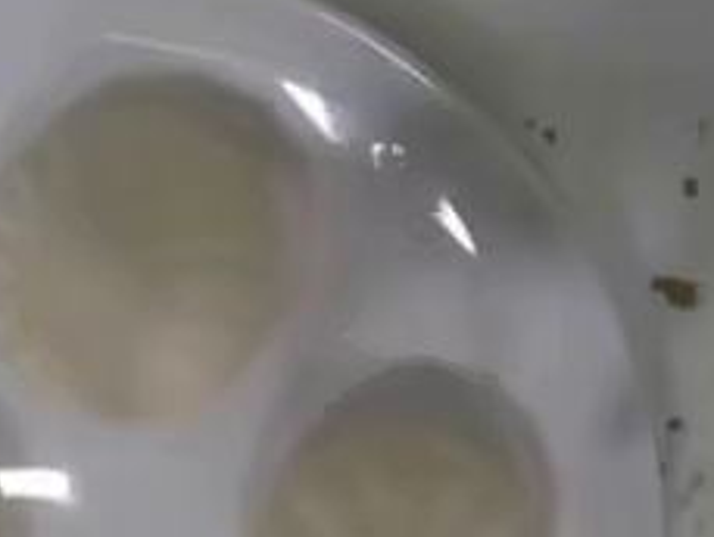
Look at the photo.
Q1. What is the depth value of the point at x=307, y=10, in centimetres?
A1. 26.6 cm.

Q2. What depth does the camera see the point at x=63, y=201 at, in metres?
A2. 0.265 m.

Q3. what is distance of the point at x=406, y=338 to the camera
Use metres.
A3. 0.278 m.

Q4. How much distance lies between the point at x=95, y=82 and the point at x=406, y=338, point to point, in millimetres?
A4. 105 mm.

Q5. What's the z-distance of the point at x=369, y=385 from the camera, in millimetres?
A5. 278 mm.

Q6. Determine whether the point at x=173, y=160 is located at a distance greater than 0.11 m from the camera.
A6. Yep.

